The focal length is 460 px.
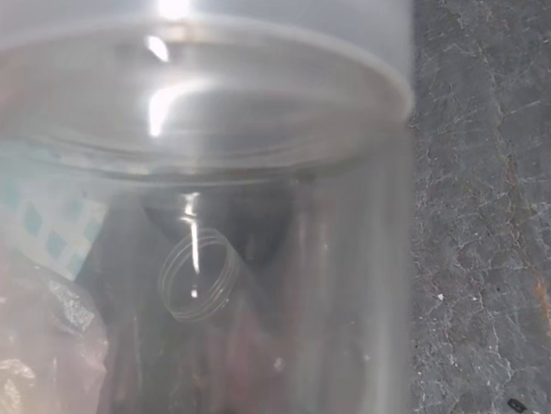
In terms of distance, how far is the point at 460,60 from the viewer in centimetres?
52.4

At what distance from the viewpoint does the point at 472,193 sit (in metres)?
0.415

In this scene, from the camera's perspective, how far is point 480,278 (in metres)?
0.366

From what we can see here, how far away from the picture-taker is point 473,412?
12.19 inches

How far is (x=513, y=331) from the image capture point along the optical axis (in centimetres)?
33.3

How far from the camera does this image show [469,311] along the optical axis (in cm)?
35.3

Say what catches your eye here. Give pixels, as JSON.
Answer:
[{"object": "jar", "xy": [177, 279]}]

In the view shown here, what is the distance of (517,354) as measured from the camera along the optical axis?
0.323 meters

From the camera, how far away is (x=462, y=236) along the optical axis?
1.288 feet
